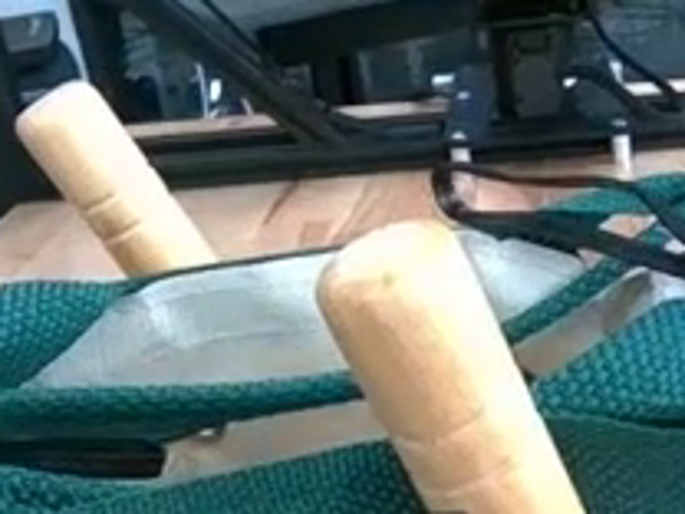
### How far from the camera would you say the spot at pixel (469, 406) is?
Around 110 mm.

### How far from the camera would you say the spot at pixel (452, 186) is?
Around 687 mm.

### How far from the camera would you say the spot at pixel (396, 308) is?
Around 108 mm.

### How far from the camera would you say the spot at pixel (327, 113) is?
Around 757 mm.

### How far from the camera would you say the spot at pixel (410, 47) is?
Around 1101 mm.

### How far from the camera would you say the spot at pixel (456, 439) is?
Around 111 mm.

